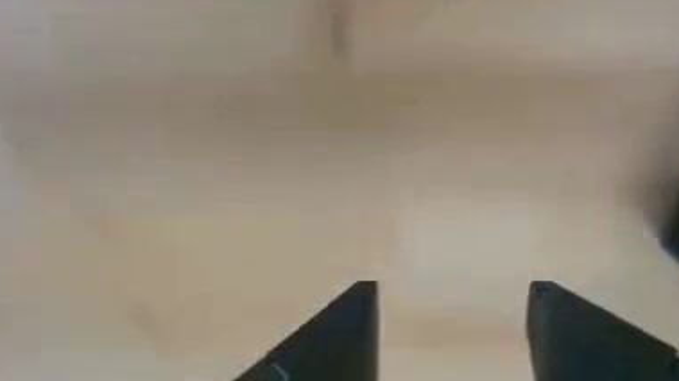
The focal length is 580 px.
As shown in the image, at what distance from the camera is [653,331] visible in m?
0.204

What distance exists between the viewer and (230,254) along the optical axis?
0.194 m

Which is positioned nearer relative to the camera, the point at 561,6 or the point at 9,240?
the point at 561,6

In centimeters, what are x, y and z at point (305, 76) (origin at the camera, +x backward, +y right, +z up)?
(-16.8, -0.9, 3.2)

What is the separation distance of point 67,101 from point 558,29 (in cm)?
13.9

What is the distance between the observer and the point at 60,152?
0.592ft

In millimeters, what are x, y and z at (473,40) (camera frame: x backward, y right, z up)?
(-162, 38, 42)

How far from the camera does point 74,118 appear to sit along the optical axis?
176 mm

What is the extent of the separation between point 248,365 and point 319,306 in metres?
0.037

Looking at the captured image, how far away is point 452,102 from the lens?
0.170 metres

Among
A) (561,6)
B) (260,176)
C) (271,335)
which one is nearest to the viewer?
(561,6)

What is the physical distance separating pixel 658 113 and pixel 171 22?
0.143 metres

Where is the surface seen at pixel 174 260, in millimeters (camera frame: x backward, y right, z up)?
(-195, -52, -23)

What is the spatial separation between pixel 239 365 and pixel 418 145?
0.104 meters

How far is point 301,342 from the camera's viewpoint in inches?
3.15

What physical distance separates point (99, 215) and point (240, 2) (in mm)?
80

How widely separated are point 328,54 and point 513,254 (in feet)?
0.293

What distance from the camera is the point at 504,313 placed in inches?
7.94

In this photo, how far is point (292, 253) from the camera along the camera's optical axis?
0.193m

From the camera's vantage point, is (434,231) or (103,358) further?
(103,358)

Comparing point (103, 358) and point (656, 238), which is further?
point (103, 358)

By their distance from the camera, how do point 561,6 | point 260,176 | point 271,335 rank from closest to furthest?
point 561,6, point 260,176, point 271,335

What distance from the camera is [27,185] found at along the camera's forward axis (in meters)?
0.185
